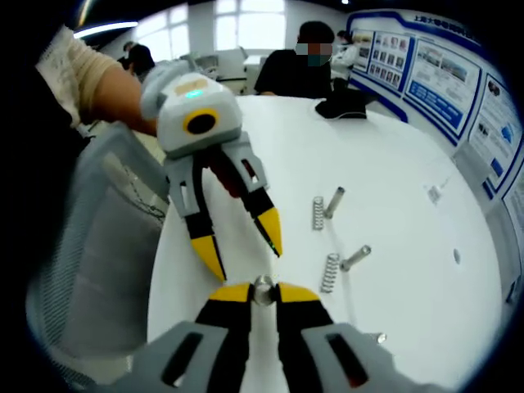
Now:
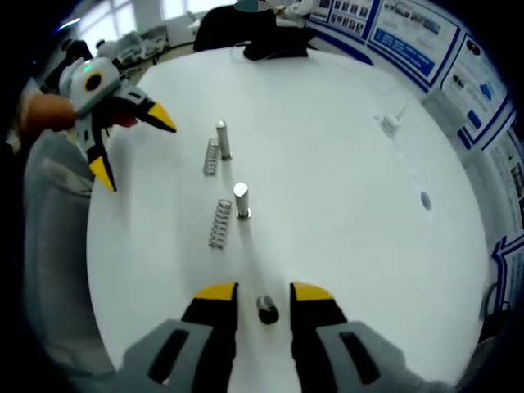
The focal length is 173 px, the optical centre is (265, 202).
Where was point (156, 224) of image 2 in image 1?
[265, 268]
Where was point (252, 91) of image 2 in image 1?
[335, 153]
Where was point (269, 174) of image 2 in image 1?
[361, 235]
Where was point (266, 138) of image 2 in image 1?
[355, 203]
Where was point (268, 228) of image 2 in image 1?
[362, 278]
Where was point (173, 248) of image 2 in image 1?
hidden
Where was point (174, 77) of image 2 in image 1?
[255, 118]
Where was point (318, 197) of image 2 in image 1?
[393, 256]
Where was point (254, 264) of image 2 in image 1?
[351, 307]
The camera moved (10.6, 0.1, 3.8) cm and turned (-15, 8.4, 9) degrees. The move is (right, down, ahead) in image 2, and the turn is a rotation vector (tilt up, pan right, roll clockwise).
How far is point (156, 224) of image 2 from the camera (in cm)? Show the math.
Match in image 1: (265, 268)
Lens distortion: too large to triangulate
Depth by eye ≈ 17.5 cm
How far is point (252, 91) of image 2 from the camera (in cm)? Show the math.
Match in image 1: (335, 153)
Lens distortion: too large to triangulate
Depth by eye ≈ 29.0 cm
